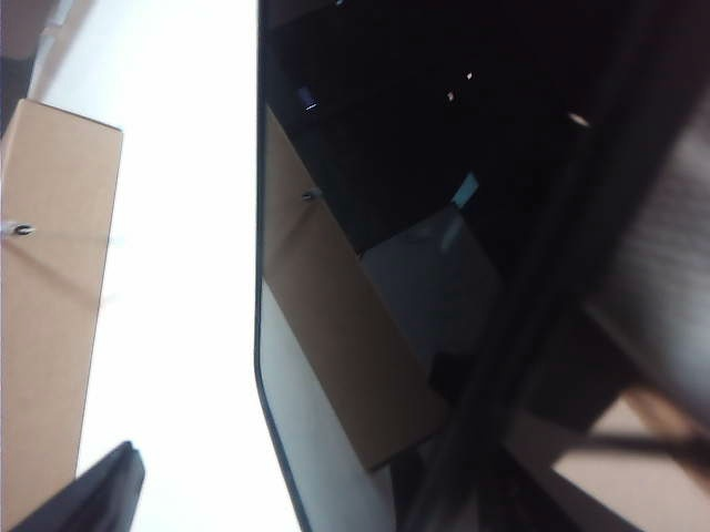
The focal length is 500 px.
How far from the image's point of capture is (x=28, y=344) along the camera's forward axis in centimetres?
30.8

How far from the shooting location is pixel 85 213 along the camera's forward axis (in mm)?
350

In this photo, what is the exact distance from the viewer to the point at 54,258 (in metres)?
0.33

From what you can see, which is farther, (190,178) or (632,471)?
(190,178)

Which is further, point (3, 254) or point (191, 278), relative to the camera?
point (3, 254)

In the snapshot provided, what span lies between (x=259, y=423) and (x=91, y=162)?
0.28 metres

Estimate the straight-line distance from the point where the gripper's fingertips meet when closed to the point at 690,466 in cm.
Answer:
6.3

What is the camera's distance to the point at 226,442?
0.619 feet

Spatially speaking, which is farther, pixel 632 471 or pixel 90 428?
pixel 90 428

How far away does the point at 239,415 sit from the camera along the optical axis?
0.18m

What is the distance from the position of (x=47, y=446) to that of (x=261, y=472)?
207 mm

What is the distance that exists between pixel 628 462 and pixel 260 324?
0.12 meters

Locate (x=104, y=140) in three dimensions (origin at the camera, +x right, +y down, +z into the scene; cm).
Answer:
(-18.8, -9.1, 37.1)

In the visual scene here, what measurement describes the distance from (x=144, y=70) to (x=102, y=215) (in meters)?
0.11

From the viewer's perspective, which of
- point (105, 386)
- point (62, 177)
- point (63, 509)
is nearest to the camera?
point (63, 509)

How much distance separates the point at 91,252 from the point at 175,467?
193 millimetres

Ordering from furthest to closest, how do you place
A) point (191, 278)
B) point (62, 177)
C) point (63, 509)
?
point (62, 177)
point (191, 278)
point (63, 509)

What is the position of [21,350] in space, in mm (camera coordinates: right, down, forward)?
(-205, 52, 305)

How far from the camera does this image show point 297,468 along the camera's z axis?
150mm

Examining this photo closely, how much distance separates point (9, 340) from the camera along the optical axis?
0.990 feet

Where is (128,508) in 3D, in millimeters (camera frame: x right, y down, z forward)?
(-42, 44, 92)

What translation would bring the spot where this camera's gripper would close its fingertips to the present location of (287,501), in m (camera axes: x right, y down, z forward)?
(-0.013, 0.035, 0.058)

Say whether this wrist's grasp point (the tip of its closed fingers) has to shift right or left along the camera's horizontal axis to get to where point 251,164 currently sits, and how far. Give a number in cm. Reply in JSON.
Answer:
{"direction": "left", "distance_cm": 3.8}

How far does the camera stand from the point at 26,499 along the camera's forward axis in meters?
0.29

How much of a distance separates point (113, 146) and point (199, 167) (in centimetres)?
15.9

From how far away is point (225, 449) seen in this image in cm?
18.8

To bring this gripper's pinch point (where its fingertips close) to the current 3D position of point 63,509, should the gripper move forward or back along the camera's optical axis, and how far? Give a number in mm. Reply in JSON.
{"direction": "back", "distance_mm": 18}
